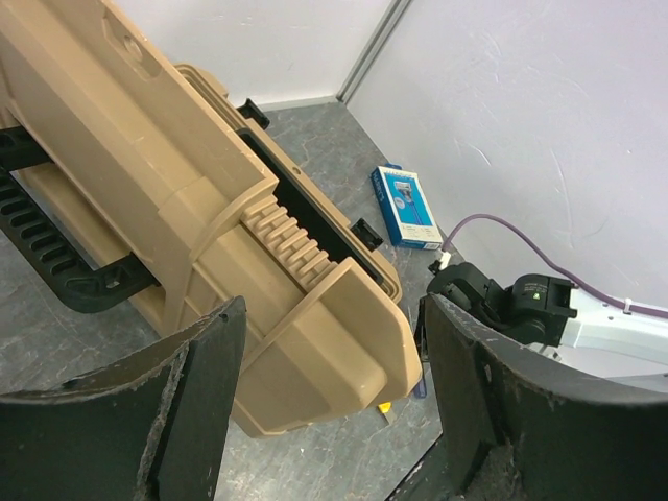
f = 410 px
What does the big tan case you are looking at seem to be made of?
Hard plastic
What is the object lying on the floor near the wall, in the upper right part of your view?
A small blue and white box
For my depth test, please say which of the toolbox located at (271,251) and the spot at pixel (382,278) is the farther object.
The spot at pixel (382,278), it's more distant.
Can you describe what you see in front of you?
A large tan case with black latches and a black handle sits open on a grey floor, close to my dark gripper fingers. Behind it are pale walls and a small blue and white box on the floor. On the right, part of a white and black robot arm with a purple cable is visible.
Report the depth value at the spot at pixel (205,412). Roughly is fine.
Roughly 0.10 meters.
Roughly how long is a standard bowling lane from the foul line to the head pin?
About 18 metres (60 feet)
